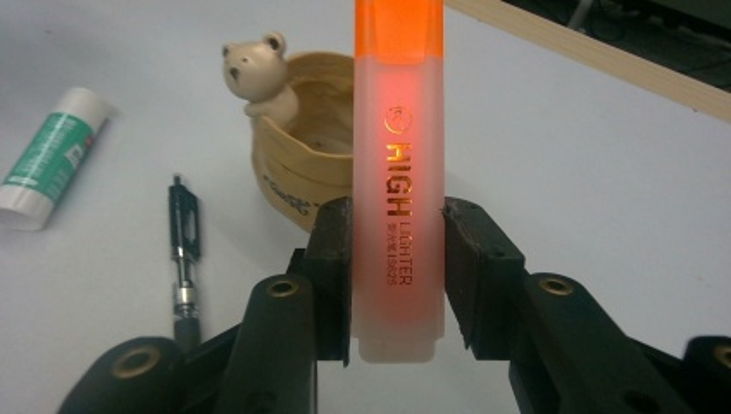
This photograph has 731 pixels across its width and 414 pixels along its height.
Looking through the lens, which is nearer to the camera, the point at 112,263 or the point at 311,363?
the point at 311,363

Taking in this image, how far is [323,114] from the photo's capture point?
0.222 metres

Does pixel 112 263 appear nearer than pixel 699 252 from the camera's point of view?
Yes

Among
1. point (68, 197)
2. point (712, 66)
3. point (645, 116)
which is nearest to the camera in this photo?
point (68, 197)

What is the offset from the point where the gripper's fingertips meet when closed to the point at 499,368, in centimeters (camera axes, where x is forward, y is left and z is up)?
(7.2, -5.8, -7.4)

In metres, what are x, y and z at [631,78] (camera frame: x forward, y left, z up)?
(0.366, -0.263, 0.126)

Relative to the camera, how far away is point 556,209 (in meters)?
0.243

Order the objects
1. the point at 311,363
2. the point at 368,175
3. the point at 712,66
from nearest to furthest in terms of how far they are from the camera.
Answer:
the point at 311,363
the point at 368,175
the point at 712,66

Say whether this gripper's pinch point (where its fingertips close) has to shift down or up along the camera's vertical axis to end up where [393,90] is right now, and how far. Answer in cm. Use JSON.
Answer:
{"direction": "up", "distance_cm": 3.2}

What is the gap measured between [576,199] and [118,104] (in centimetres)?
33.2

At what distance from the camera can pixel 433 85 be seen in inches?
3.30

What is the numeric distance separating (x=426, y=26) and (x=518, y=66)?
0.291 metres

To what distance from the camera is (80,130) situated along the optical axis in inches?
9.18

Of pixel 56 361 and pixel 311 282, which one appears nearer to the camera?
pixel 311 282

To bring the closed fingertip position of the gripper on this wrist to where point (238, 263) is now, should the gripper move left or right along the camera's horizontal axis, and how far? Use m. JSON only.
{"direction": "left", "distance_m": 0.079}

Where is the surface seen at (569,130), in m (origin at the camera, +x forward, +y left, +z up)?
(0.287, -0.158, 0.059)

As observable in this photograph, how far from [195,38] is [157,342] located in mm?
336

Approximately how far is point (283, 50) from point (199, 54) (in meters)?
0.203

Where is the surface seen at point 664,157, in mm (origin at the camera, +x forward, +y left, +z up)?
(276, -223, 36)

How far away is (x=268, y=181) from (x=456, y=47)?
23.7cm

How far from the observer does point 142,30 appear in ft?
1.083

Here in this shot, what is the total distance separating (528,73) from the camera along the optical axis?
32.5 cm

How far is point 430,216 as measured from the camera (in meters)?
0.086

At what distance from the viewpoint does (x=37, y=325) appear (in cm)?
18.3

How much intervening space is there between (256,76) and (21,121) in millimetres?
221

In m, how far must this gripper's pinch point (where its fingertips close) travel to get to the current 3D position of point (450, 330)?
0.107

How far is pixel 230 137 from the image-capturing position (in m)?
0.262
